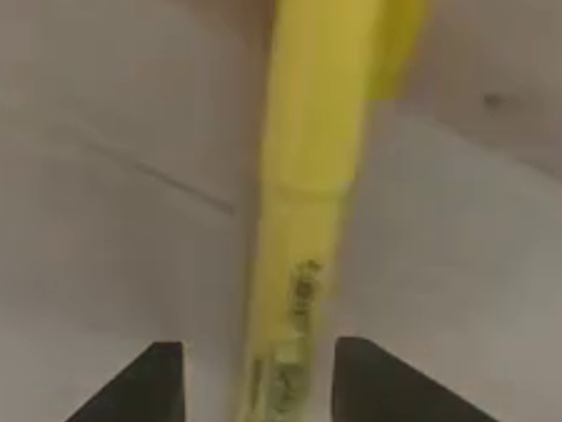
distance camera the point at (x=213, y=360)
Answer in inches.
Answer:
Roughly 4.6 in.
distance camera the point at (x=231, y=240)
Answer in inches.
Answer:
Roughly 4.2 in.
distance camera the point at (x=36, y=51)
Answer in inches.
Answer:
Roughly 3.6 in.
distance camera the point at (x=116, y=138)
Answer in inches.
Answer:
Roughly 3.8 in.
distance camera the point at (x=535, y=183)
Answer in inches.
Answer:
Roughly 4.3 in.
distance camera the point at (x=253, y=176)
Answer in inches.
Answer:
Roughly 4.0 in.
